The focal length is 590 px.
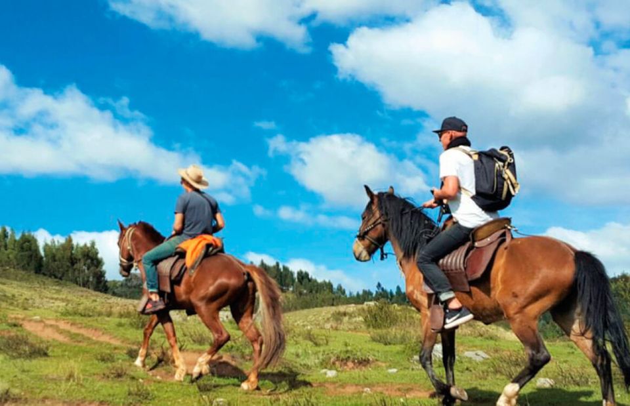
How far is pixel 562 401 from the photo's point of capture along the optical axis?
8750 mm

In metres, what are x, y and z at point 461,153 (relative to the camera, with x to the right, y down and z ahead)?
(1.92, -0.65, 7.68)

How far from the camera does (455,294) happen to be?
7707 mm

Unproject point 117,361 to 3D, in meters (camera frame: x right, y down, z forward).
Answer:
(-3.93, 3.16, 11.69)

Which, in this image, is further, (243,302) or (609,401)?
(243,302)

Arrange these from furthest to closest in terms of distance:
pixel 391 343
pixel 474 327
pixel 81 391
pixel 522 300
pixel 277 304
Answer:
1. pixel 474 327
2. pixel 391 343
3. pixel 277 304
4. pixel 81 391
5. pixel 522 300

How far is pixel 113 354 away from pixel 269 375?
3370 millimetres

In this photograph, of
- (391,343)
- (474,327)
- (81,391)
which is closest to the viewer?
(81,391)

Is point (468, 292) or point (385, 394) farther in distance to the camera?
point (385, 394)

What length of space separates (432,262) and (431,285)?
31cm

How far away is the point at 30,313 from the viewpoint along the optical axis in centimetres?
2144

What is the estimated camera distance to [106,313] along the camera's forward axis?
71.6ft

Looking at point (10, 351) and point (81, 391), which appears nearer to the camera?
point (81, 391)

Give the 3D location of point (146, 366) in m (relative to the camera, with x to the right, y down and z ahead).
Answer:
(-3.30, 3.19, 11.49)

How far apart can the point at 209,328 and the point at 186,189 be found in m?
2.52

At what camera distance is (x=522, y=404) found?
8578 millimetres

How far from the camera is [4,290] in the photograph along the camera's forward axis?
120ft

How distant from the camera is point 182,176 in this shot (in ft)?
34.8

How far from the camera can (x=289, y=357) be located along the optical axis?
13.7 metres

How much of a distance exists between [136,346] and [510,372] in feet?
28.8

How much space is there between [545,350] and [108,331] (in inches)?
494

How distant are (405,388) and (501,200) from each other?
4207mm

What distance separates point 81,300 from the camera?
38.5m
